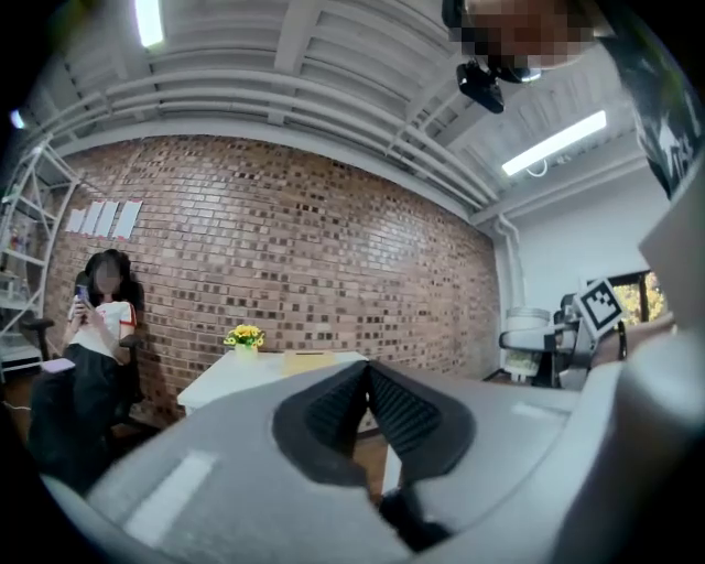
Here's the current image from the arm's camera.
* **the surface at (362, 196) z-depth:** 126.4 centimetres
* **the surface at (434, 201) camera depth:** 167.8 centimetres
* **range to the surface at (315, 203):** 109.2 centimetres
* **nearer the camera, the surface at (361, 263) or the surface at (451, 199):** The surface at (361, 263)
